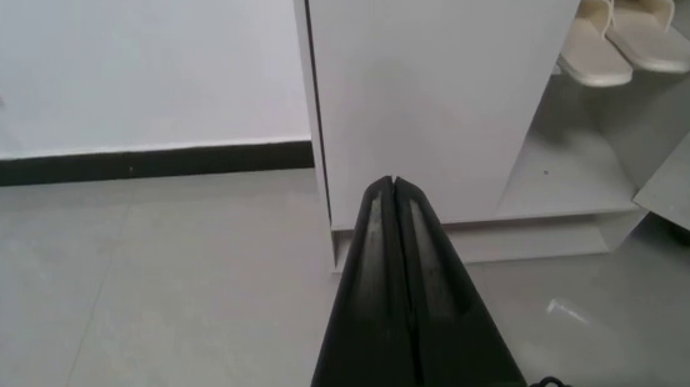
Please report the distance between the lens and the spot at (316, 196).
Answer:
About 84.9 centimetres.
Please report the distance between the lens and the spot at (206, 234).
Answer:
About 80.2 centimetres.
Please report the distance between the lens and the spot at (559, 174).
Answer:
About 68.0 centimetres.
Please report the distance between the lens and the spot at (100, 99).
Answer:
About 74.8 centimetres.
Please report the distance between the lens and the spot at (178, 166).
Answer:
About 85.4 centimetres.
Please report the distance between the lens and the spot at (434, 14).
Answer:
About 38.8 centimetres.
